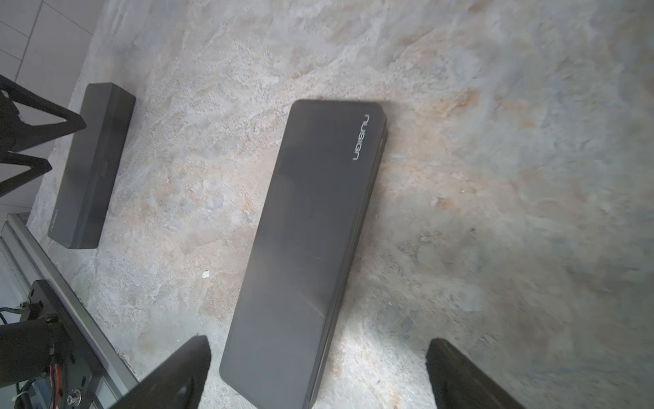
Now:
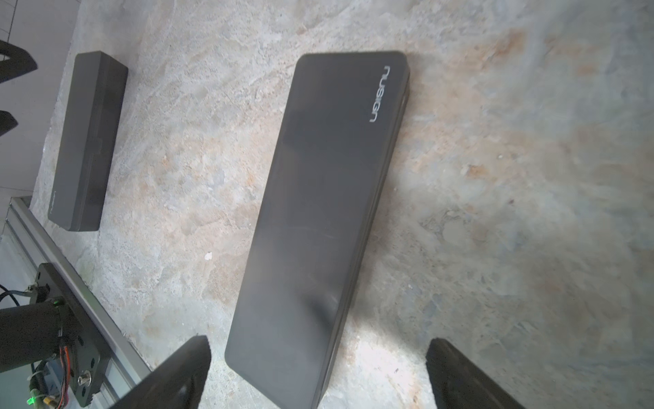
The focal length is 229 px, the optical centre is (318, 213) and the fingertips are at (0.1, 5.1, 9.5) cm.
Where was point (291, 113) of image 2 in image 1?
[286, 149]
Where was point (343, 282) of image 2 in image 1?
[331, 295]
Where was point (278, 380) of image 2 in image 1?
[270, 392]
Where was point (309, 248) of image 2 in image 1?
[299, 267]
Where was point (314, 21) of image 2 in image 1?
[307, 69]
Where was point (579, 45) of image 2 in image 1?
[521, 103]
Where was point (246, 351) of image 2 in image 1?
[241, 364]
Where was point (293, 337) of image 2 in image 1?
[284, 350]
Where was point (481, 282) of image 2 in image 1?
[450, 299]
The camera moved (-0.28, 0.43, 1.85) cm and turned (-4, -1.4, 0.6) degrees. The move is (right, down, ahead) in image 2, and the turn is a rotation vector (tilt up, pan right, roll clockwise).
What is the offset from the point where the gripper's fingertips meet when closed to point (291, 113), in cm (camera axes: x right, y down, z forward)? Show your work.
In image 1: (286, 149)
Lens distortion: small, but non-square pixels can throw off triangulation
Depth ≈ 15.3 cm
Right of the camera ≈ -1.8 cm
Down from the camera ≈ -6.2 cm
Offset = (right, down, depth) - fingertips = (-1.8, -6.2, 15.3) - (0.1, 5.1, 9.5) = (-1.9, -11.3, 5.8) cm
Is that point where the fingertips would close? no
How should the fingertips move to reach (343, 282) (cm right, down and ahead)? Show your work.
In image 1: (331, 295)
Lens distortion: small
Without the rotation = (331, 295) rotated by (4, 1.4, -0.6) degrees = (337, 277)
Shift in x = 337 - 343 = -6 px, too small to triangulate
Depth ≈ 12.9 cm
Right of the camera ≈ 1.4 cm
Down from the camera ≈ 3.6 cm
Offset = (right, down, depth) - fingertips = (1.4, 3.6, 12.9) - (0.1, 5.1, 9.5) = (1.3, -1.5, 3.4) cm
Is that point where the fingertips would close? no
